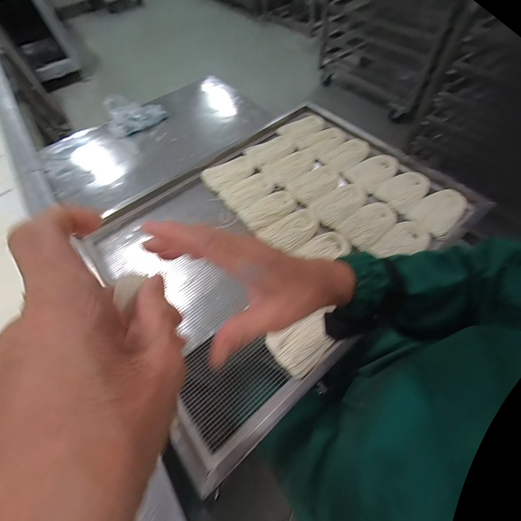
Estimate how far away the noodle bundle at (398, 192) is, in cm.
61.3
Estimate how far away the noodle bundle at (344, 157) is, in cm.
68.1
